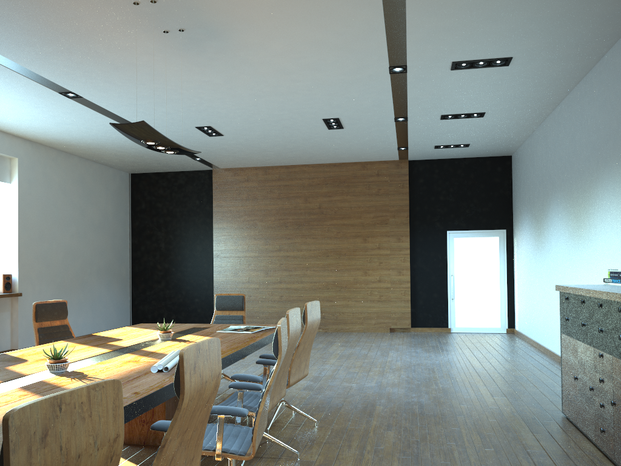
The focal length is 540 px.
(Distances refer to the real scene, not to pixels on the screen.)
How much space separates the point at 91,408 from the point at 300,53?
16.5 ft

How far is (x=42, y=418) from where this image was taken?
50.9 inches

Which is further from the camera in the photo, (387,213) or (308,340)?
(387,213)

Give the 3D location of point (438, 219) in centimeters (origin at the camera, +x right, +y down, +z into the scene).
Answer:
(273, -82, 1150)

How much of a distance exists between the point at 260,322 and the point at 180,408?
1006cm

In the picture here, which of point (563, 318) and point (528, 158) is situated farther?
point (528, 158)

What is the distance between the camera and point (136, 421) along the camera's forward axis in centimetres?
439

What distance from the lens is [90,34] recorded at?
17.1 ft

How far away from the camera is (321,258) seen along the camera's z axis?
1185 centimetres

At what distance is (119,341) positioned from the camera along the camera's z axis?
4.71 m

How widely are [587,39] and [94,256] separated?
968 centimetres

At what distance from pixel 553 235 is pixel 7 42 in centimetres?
744

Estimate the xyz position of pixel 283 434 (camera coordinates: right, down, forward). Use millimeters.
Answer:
(-232, 1515, 4619)

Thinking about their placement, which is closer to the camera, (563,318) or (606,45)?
(563,318)

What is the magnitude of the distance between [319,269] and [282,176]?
88.2 inches

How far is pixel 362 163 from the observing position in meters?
11.7

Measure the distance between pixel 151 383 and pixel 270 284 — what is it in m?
9.07

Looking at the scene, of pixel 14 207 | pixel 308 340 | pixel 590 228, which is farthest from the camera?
pixel 14 207

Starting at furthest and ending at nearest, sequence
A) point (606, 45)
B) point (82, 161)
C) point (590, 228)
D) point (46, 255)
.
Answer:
point (82, 161) > point (46, 255) > point (590, 228) > point (606, 45)

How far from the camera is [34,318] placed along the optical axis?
5329mm

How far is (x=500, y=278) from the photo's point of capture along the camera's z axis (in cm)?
1125

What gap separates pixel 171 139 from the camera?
9.48m

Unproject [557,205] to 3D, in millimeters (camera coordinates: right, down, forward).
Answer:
(3616, -760, 7880)
